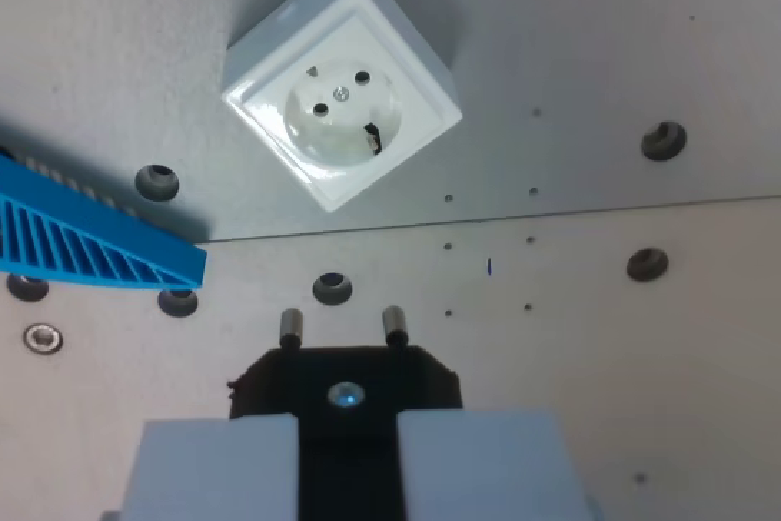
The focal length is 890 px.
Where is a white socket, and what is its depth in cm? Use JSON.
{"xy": [333, 79], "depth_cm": 30.6}
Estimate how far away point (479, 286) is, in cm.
38.9
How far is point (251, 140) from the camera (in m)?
0.353
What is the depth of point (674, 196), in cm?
36.8
